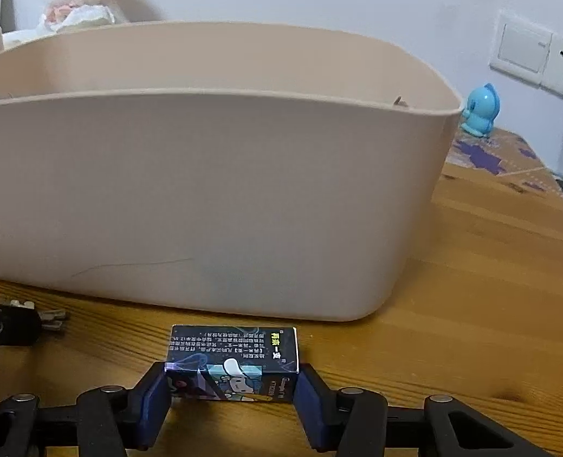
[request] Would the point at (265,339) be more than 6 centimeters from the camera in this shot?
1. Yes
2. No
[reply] 1. Yes
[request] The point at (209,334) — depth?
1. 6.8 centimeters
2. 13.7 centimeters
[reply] 2. 13.7 centimeters
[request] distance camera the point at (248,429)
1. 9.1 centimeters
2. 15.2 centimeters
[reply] 2. 15.2 centimeters
